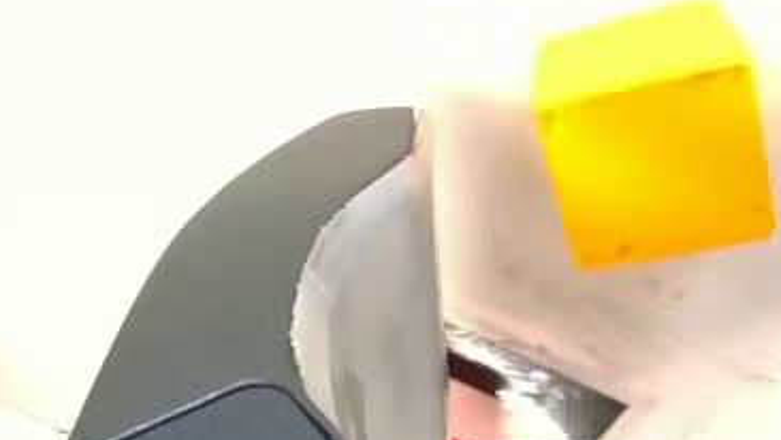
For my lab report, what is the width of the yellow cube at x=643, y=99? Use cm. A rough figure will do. About 4 centimeters across.
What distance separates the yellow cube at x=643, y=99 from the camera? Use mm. Somewhere near 147 millimeters.
